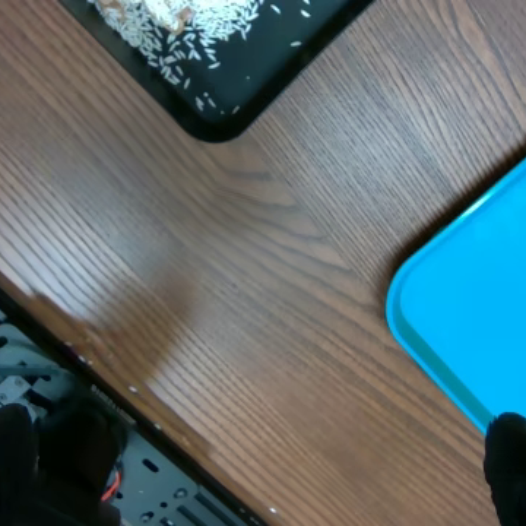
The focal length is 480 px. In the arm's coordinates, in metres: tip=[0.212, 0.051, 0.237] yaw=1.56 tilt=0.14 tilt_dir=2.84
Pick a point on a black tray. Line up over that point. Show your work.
Black tray: at (259, 59)
Going straight down, the gripper lands at: (248, 199)
Gap right in the image ≈ 0.007 m
Gap up in the image ≈ 0.091 m
Image right, in the arm's axes = (cos(yaw), sin(yaw)) = (cos(1.56), sin(1.56)) = (0.011, 1.000)
Image up, in the arm's axes = (-sin(yaw), cos(yaw)) = (-1.000, 0.011)
Move = gap right * image right + gap up * image up = 0.007 * (0.011, 1.000) + 0.091 * (-1.000, 0.011) = (-0.091, 0.008) m
Goal = tip + move = (0.212, 0.051) + (-0.091, 0.008) = (0.121, 0.059) m
Length of the move = sqrt((-0.091)^2 + 0.008^2) = 0.091 m
Lined up before the move (within 0.02 m)? 0.091 >= 0.02, so no
